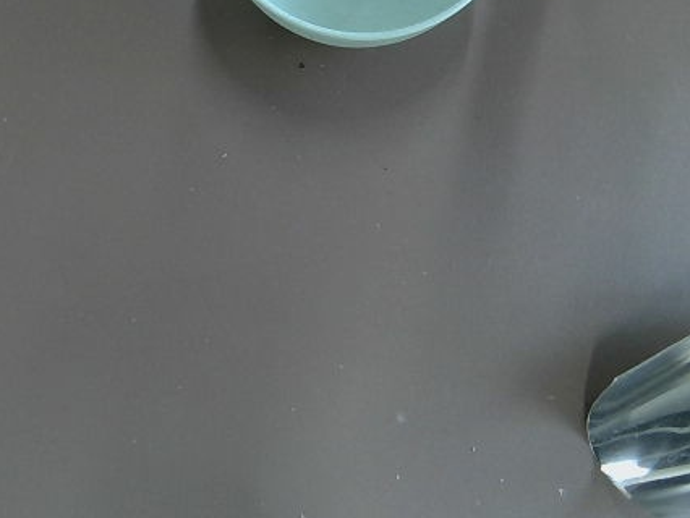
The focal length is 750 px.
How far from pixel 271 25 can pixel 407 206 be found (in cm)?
11.2

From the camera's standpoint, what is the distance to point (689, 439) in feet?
1.14

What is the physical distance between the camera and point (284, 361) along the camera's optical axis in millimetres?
358

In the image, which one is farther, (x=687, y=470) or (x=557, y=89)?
(x=557, y=89)

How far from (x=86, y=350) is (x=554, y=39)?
27.4 cm

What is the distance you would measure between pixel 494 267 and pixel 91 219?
0.643 ft

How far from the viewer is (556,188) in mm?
371

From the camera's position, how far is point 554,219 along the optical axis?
14.57 inches

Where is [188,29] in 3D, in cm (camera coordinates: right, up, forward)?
(-7.7, 11.4, 36.3)

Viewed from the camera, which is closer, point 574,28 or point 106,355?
point 106,355

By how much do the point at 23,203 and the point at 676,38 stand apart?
33.0cm

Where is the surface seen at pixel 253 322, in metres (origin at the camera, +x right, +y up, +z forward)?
(-0.044, -0.031, 0.358)

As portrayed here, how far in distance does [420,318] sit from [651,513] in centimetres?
13.9

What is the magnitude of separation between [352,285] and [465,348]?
0.201 ft

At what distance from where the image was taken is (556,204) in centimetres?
37.0

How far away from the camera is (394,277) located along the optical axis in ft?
1.19

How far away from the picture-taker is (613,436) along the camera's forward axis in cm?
35.5

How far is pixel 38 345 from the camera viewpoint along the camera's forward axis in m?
0.35

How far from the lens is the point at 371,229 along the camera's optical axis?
0.36 m

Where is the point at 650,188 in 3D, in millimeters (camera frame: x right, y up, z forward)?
(146, 34, 374)
